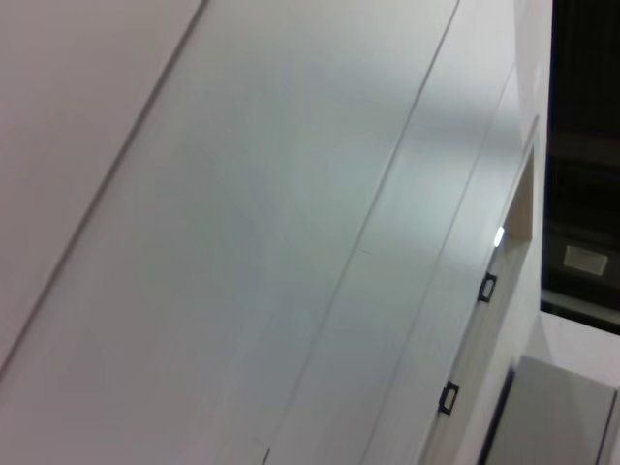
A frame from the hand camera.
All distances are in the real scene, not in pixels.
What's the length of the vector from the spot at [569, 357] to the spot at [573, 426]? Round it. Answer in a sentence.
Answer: The distance of the spot at [569, 357] from the spot at [573, 426] is about 0.2 meters.
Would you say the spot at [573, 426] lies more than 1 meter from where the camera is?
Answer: Yes
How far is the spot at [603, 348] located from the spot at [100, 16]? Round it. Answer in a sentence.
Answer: The Euclidean distance from the spot at [603, 348] to the spot at [100, 16] measures 1.8 meters.
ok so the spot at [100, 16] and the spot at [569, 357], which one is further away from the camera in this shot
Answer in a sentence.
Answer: Of the spot at [100, 16] and the spot at [569, 357], the one sitting further away is the spot at [569, 357].
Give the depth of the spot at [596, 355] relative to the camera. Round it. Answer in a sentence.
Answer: From the viewpoint of this photo, the spot at [596, 355] is 1.7 meters away.
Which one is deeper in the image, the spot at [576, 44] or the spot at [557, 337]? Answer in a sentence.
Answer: Comparing the spot at [576, 44] and the spot at [557, 337], the more distant object is the spot at [576, 44].
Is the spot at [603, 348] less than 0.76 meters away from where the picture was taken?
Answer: No
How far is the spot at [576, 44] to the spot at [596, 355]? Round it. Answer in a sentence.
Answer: As the crow flies, the spot at [576, 44] to the spot at [596, 355] is 1.0 meters.
